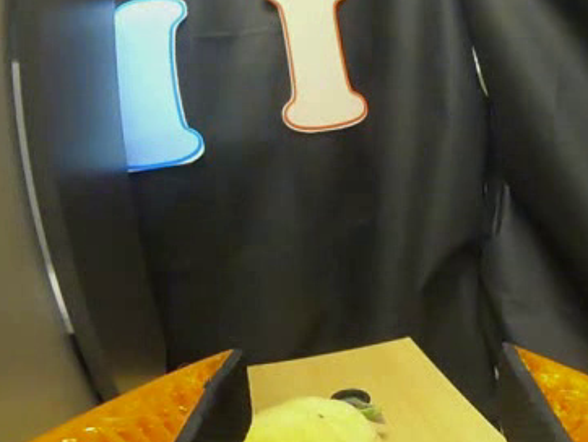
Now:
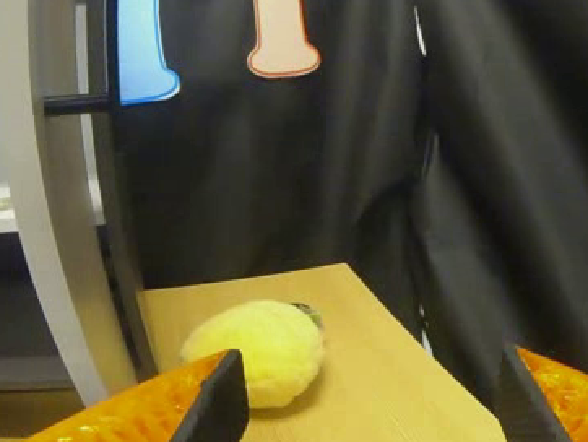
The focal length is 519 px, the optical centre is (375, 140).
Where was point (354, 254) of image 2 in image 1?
[420, 327]
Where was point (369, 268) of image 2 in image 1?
[437, 343]
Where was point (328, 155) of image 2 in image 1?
[385, 214]
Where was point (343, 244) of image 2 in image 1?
[406, 317]
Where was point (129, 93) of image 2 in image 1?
[142, 158]
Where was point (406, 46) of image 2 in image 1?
[466, 87]
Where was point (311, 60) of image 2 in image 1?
[357, 110]
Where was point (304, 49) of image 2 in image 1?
[348, 97]
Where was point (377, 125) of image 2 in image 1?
[439, 177]
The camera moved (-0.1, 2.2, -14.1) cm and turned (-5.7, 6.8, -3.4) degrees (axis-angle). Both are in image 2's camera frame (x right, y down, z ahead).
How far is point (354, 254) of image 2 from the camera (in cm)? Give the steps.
In image 1: (420, 327)
Lens distortion: too large to triangulate
Depth by eye ~ 116.5 cm
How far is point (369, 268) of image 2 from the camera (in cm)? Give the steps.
In image 1: (437, 343)
Lens distortion: too large to triangulate
Depth by eye ~ 119.4 cm
